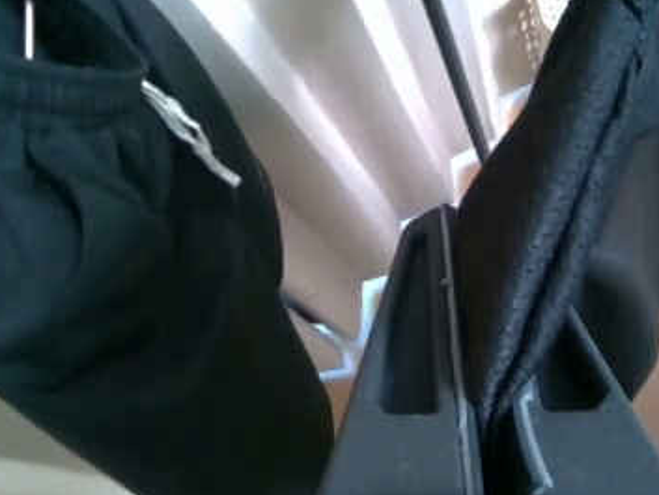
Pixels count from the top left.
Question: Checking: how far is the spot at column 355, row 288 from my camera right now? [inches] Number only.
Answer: 48.6

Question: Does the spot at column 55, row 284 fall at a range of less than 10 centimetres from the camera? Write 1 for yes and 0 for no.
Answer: 0

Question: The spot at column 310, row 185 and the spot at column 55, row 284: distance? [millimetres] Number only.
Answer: 658

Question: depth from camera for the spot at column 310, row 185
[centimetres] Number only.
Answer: 97.4

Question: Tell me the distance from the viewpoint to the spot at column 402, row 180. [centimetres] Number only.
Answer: 115.2

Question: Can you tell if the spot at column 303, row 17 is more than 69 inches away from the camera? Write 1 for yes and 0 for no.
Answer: 0

